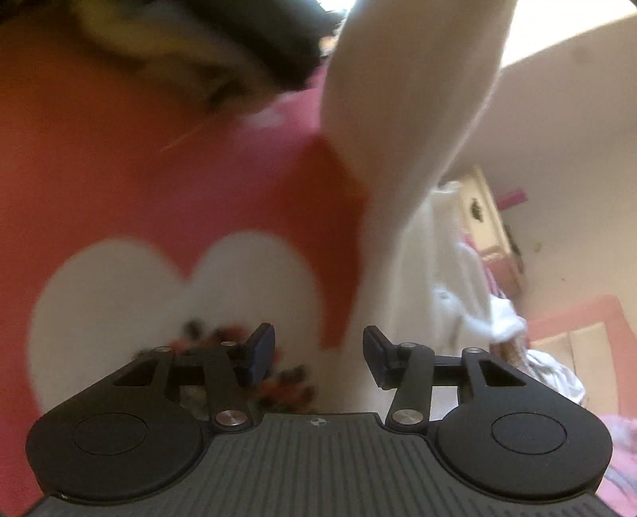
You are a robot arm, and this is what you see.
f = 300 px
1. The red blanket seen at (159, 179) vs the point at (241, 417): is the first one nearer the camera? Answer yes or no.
No
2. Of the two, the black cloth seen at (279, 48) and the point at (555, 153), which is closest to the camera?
The black cloth seen at (279, 48)
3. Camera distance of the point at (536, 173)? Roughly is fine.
About 131 cm
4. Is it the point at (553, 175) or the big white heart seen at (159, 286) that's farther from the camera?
The point at (553, 175)
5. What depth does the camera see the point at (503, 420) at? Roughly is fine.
About 5 cm
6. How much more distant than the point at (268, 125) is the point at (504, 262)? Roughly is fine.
About 80 cm
